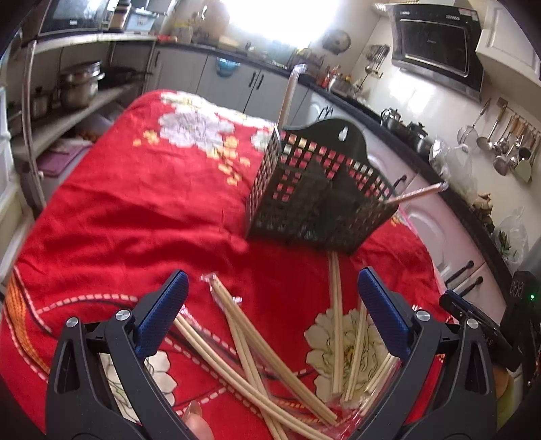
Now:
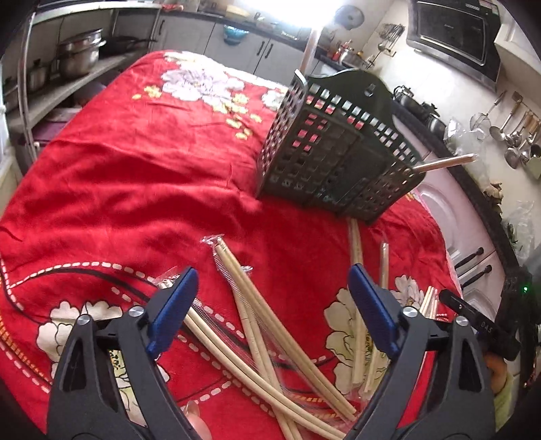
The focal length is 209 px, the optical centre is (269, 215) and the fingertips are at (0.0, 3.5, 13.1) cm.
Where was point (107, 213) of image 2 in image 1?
[121, 255]
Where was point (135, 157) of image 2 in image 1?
[141, 207]
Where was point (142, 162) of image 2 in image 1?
[147, 211]
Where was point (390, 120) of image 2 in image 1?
[365, 157]
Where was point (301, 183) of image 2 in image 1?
[283, 226]
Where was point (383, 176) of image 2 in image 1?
[357, 213]
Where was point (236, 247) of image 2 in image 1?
[228, 283]
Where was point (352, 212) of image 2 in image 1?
[332, 246]
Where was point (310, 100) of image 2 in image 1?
[286, 154]
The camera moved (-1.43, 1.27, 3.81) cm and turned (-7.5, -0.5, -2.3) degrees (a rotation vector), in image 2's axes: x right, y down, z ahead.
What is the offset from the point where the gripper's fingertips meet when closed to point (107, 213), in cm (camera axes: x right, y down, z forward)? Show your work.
In image 1: (121, 255)
Lens distortion: significant, but it mostly cancels in the depth
With the camera's turn undone = (121, 255) rotated by (7.5, 0.5, 2.3) degrees = (125, 221)
Shift in x = 125 − 107 = 18 px
Pixels from centre = 125 − 269 = -144 px
Depth = (focal length × move right − pixels from centre × move ahead) ÷ shift = (209 × (-1.43) − (-144) × 3.81) ÷ 18 = (-298.87 − (-548.64)) ÷ 18 = 249.77 ÷ 18 = 13.9 cm
Right of the camera ≈ -13.9 cm
Down from the camera ≈ -0.2 cm
From the fingertips = (right, down, depth) − fingertips = (-13.9, -0.2, 13.9) − (0.0, 3.5, 13.1) = (-13.9, -3.7, 0.8) cm
Would the fingertips close on that exact spot? no
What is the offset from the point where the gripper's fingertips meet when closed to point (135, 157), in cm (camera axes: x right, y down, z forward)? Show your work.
In image 1: (141, 207)
Lens distortion: too large to triangulate
Depth by eye ≈ 16.4 cm
Right of the camera ≈ -12.9 cm
Down from the camera ≈ -5.5 cm
From the fingertips = (right, down, depth) − fingertips = (-12.9, -5.5, 16.4) − (0.0, 3.5, 13.1) = (-12.9, -9.0, 3.3) cm
Would the fingertips close on that exact spot? no
